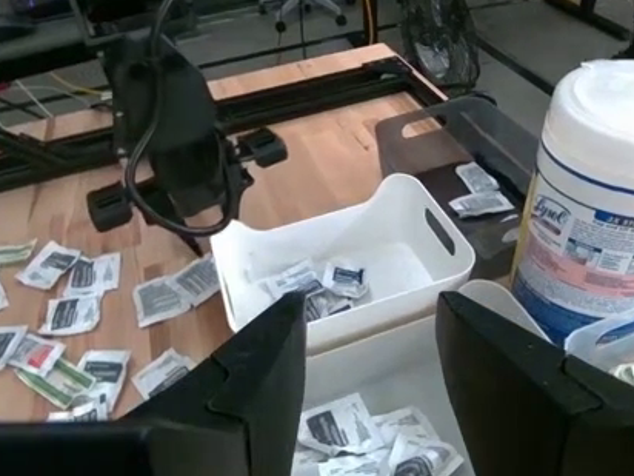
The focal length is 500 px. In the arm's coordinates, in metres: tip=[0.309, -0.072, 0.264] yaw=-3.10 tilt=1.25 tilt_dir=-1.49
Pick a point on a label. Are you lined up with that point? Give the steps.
Label: at (600, 258)
Spot straight below the gripper: below the image
Gap right in the image ≈ 0.143 m
Gap up in the image ≈ 0.155 m
Image right, in the arm's axes = (cos(yaw), sin(yaw)) = (cos(-3.10), sin(-3.10)) = (-0.999, -0.042)
Image up, in the arm's axes = (-sin(yaw), cos(yaw)) = (0.042, -0.999)
Move = gap right × image right + gap up × image up = 0.143 × (-0.999, -0.042) + 0.155 × (0.042, -0.999) = (-0.136, -0.161) m
New position = tip + move = (0.309, -0.072) + (-0.136, -0.161) = (0.173, -0.233) m
Distance to move = √((-0.136)² + (-0.161)²) = 0.211 m
Lined up (within 0.02 m)? 0.211 ≥ 0.02, so no
